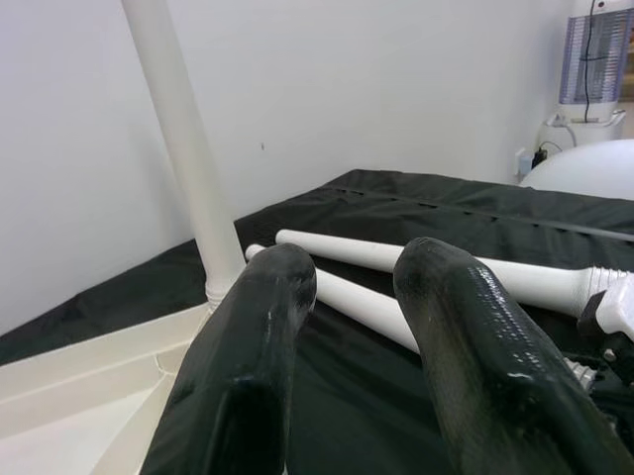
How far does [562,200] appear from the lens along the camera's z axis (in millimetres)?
533

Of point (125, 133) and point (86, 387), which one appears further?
point (125, 133)

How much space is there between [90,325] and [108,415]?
145 millimetres

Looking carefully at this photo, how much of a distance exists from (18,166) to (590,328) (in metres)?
0.514

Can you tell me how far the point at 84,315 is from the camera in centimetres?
44.3

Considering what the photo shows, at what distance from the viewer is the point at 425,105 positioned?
86.0 cm

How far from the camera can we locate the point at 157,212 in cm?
51.9

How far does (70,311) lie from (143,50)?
32.3cm

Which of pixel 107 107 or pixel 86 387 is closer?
pixel 86 387

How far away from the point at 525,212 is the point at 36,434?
21.89 inches

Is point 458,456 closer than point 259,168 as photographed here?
Yes

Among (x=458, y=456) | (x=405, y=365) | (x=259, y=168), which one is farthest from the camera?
(x=259, y=168)

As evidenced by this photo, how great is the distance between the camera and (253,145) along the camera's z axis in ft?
1.982

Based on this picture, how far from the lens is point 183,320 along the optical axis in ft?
1.163

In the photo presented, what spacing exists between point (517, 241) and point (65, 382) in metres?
0.463

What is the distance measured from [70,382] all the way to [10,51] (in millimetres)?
324

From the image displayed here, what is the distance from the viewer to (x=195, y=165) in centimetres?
29.0

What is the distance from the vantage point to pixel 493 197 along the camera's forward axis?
572mm

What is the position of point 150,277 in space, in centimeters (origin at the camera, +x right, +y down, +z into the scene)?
(-21.3, 5.5, 49.1)

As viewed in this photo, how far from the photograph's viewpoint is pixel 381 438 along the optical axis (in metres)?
0.267

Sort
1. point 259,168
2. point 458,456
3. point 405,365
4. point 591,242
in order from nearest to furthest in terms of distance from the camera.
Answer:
1. point 458,456
2. point 405,365
3. point 591,242
4. point 259,168

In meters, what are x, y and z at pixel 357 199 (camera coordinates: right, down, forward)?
(0.053, -0.055, 0.655)

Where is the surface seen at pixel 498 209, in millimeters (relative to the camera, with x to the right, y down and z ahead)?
(231, -32, 534)
